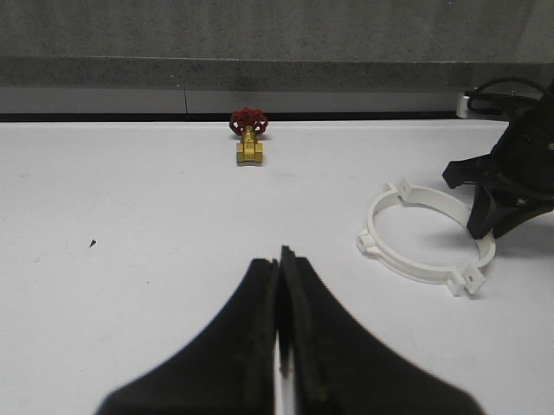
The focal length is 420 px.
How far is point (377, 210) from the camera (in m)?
0.487
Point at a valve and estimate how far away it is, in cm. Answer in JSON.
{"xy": [248, 123], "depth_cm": 56.6}
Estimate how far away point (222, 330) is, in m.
0.082
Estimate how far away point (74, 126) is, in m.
0.587
